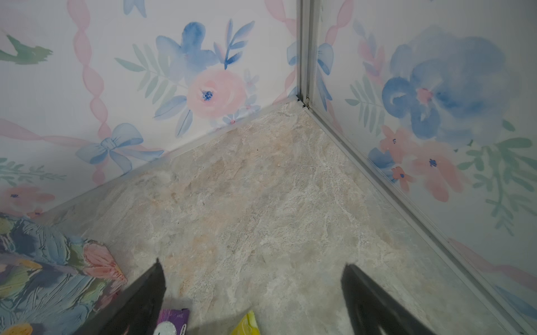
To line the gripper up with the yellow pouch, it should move 8 mm left and 217 mm down.
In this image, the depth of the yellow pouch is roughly 267 mm.
